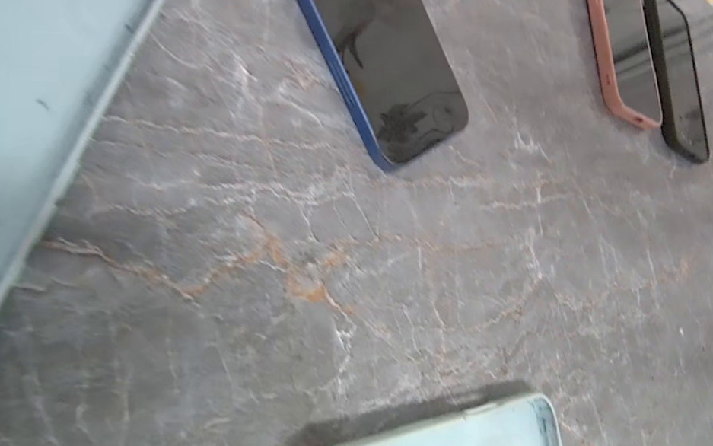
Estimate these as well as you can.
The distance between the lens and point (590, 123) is 37.5 cm.
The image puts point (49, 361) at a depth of 13.2 cm.
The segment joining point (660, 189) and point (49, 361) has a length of 44.5 cm.
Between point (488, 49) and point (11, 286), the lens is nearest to point (11, 286).
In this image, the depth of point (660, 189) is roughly 43.0 cm.
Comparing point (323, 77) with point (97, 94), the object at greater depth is point (323, 77).
